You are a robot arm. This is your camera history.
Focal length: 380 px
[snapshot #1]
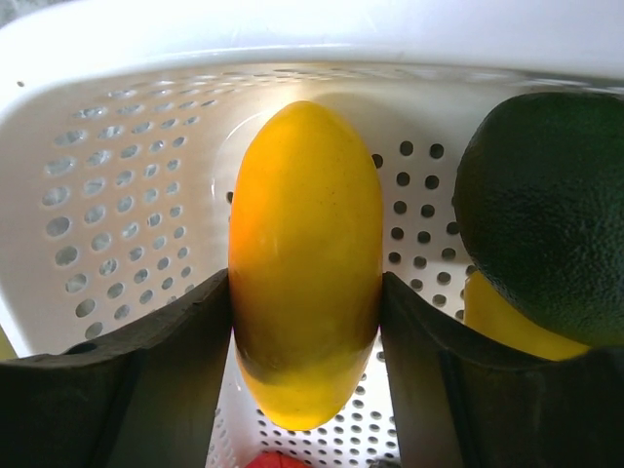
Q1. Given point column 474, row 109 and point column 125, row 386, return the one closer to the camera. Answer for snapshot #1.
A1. point column 125, row 386

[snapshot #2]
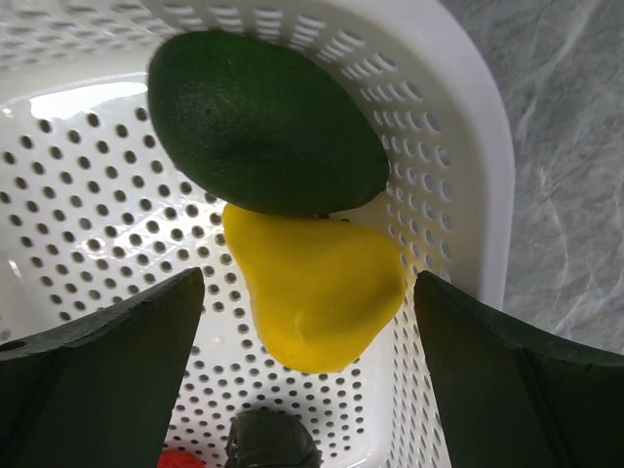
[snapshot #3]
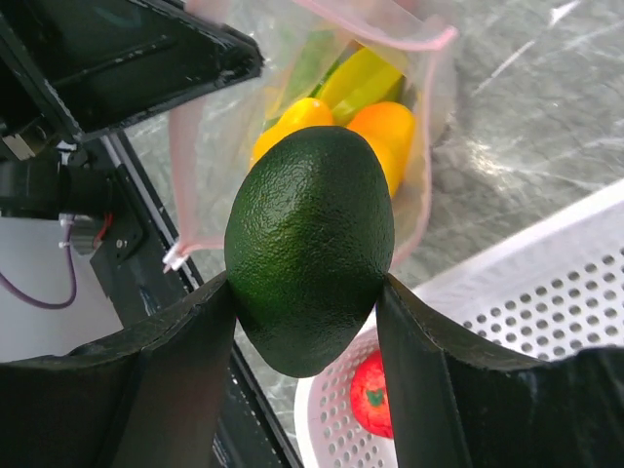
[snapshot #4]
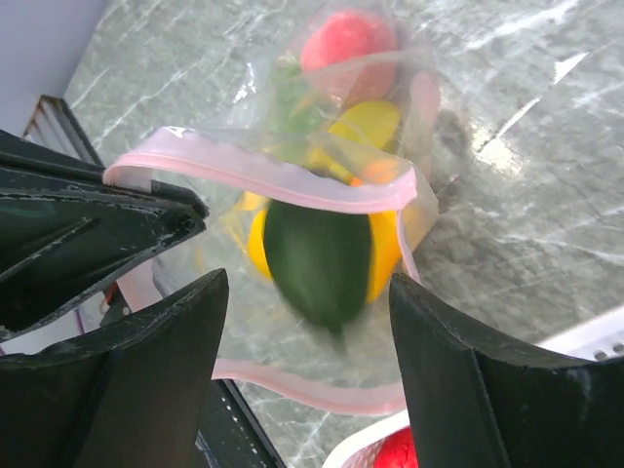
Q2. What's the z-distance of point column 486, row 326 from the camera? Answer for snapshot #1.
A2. 12.9 centimeters

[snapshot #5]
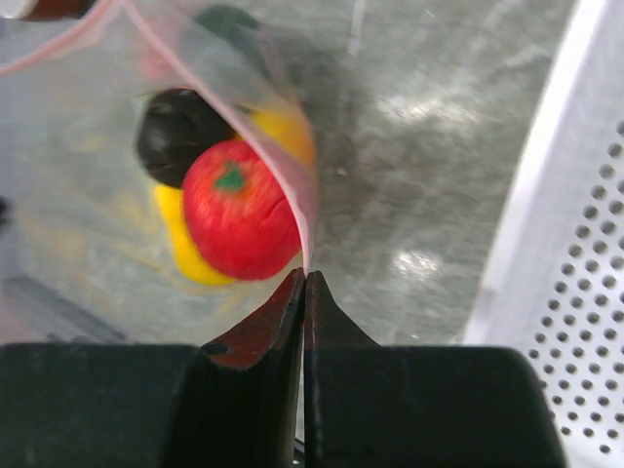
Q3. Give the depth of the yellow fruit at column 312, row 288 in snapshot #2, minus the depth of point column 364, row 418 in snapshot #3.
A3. -13.5 centimeters

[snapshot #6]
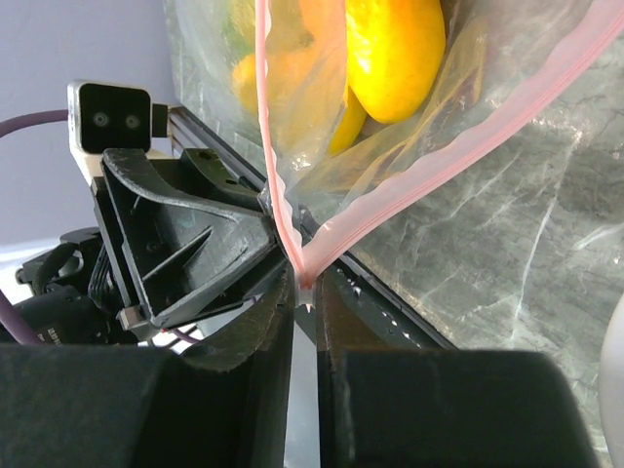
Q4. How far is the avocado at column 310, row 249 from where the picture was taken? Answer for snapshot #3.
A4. 11.2 centimeters

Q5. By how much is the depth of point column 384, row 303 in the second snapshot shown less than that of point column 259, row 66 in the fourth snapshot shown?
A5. 24.3 centimeters

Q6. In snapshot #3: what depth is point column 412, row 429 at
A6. 8.6 centimeters

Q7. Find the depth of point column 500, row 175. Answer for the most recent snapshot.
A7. 19.2 centimeters

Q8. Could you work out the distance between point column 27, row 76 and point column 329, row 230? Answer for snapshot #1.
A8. 7.3 centimeters

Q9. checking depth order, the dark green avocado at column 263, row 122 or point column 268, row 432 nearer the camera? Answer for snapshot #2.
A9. the dark green avocado at column 263, row 122

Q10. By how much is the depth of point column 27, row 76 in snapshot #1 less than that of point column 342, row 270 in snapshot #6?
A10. 27.2 centimeters

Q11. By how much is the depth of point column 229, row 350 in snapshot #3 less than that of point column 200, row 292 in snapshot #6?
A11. 3.6 centimeters

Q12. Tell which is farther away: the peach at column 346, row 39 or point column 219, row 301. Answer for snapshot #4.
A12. the peach at column 346, row 39

